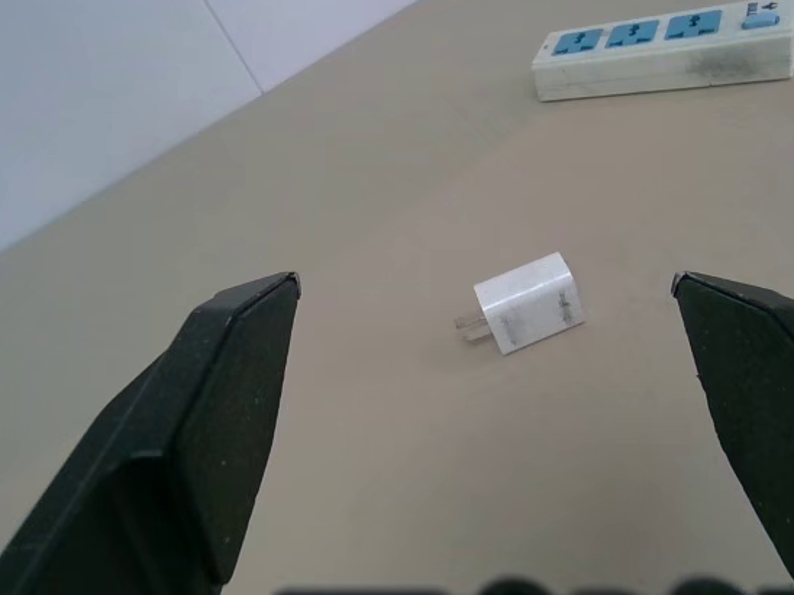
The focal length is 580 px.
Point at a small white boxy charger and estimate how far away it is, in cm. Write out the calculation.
Position in the image: (532, 301)
Opposite edges: (503, 273), (531, 343)
Apparent size = sqrt((531 - 503)^2 + (343 - 273)^2) = 75 px
Physical size ≈ 3.5 cm
Depth = focal length * physical size / apparent size = 580 * 3.5 / 75 = 27.1 cm
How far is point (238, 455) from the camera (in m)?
0.072
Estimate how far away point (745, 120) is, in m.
0.329
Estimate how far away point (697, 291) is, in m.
0.096
